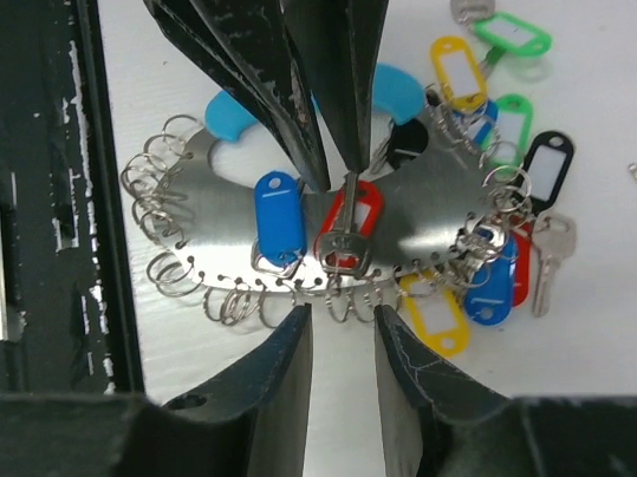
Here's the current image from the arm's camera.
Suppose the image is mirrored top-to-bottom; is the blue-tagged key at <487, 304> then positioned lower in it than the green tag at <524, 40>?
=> no
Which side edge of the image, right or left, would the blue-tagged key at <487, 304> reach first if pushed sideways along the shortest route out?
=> right
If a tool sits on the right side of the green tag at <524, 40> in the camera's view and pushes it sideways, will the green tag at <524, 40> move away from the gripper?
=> no
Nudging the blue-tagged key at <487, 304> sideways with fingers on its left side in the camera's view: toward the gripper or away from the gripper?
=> away from the gripper
